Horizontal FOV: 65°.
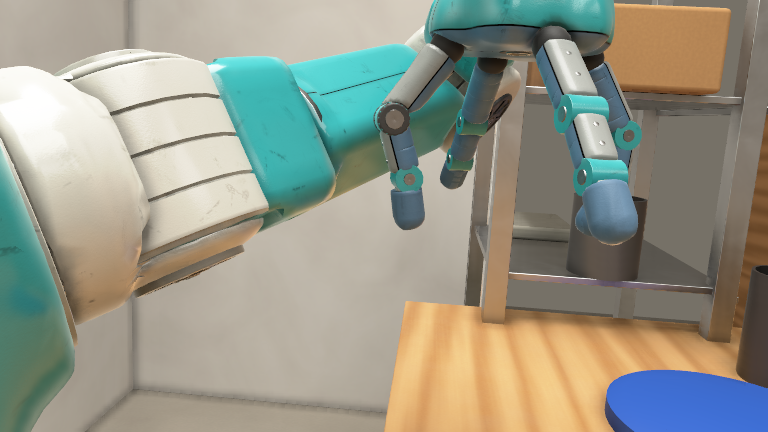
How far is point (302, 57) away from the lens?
202.2 cm

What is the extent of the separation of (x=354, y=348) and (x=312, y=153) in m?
1.92

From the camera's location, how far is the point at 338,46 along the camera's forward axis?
2.01m

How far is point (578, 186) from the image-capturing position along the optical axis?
0.21 metres

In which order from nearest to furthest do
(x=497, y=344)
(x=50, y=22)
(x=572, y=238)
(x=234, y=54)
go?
(x=497, y=344) < (x=572, y=238) < (x=50, y=22) < (x=234, y=54)

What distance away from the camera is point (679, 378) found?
74.9 centimetres

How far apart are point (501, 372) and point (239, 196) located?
61.3cm

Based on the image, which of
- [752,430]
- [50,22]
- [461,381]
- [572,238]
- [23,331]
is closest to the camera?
[23,331]

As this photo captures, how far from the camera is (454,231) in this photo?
2071 mm

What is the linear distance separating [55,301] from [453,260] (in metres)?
1.93

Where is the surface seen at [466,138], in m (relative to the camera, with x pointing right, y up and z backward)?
(0.048, 0.045, -0.348)

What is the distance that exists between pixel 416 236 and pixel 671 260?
103.6 centimetres

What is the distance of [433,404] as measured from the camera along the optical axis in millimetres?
697

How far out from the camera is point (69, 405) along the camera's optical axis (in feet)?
6.11

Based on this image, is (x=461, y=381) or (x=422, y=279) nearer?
(x=461, y=381)

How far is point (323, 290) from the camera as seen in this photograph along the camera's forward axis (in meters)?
2.15

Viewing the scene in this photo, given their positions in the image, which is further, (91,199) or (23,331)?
(91,199)

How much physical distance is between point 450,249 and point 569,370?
1.27 m

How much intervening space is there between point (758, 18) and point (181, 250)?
0.95 meters

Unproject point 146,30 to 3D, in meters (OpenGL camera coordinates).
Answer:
(-0.814, 0.636, -2.052)

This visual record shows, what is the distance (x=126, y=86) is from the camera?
248 mm

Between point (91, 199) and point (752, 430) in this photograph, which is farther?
point (752, 430)

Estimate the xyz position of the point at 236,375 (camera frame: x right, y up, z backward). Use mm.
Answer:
(-548, -593, -2226)
